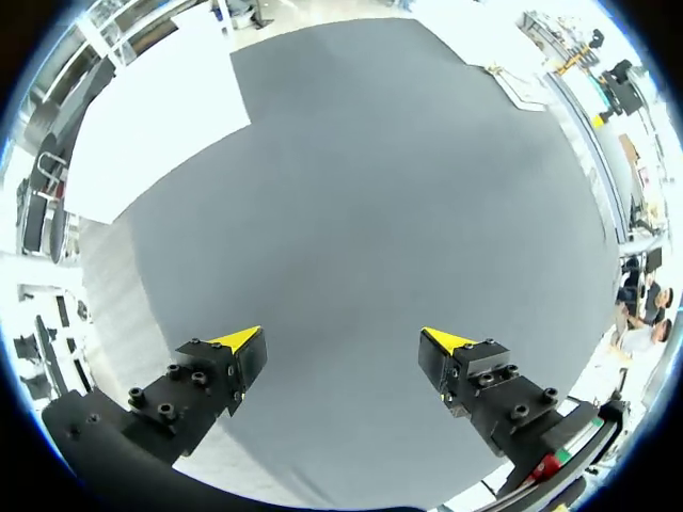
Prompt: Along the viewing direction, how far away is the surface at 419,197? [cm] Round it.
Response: 33

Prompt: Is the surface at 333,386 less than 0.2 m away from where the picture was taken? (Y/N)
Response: N

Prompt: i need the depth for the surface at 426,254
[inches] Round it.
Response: 12

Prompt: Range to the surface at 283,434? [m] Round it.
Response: 0.27

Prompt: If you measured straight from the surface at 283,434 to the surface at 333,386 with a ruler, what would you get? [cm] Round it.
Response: 13

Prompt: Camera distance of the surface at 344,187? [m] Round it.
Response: 0.32

